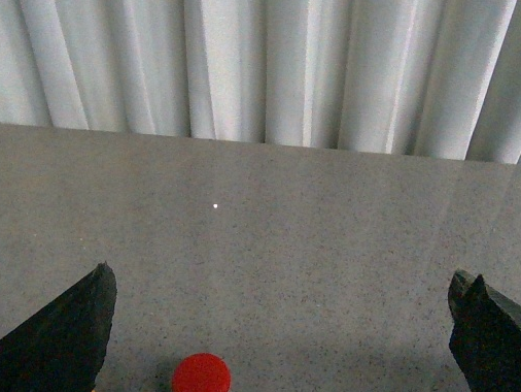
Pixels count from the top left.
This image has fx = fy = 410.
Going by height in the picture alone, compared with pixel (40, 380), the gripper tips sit higher.
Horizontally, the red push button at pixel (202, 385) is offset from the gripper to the left.
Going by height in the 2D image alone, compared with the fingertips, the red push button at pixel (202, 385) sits lower.
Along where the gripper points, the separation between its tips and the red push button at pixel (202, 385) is 8.7 centimeters.
